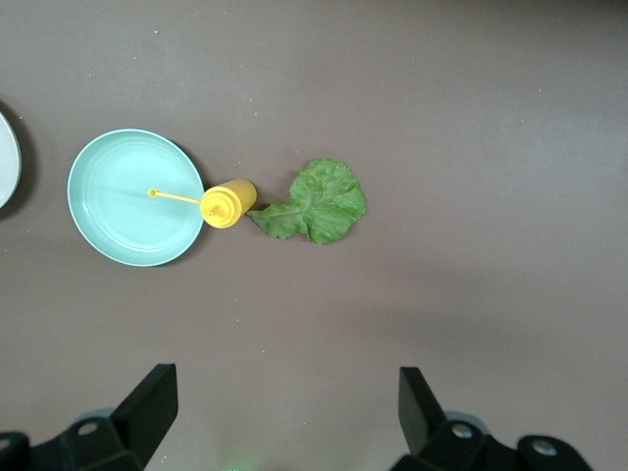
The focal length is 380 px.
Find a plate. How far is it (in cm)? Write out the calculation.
Pixel: (138, 230)
Edge pixels: (135, 130), (135, 265)
Apparent size = 265 - 130 = 135 px
Real size ~ 19.8 cm
Depth = focal length * real size / apparent size = 380 * 19.8 / 135 = 55.7 cm
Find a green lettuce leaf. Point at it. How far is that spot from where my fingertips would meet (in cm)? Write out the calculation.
Where the fingertips would meet: pixel (291, 375), depth ~ 16.4 cm
Green lettuce leaf: pixel (326, 205), depth ~ 55.5 cm
Ahead = object depth - fingertip depth = 55.5 - 16.4 = 39.1 cm
Right of the fingertips ~ 2.5 cm
Down from the fingertips ~ -10.6 cm
Total distance = sqrt(ahead**2 + right**2 + down**2) = sqrt(39.1**2 + 2.5**2 + (-10.6)**2) = 40.6 cm
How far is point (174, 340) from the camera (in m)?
0.616
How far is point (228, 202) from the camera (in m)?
0.418
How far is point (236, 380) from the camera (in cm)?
63.0
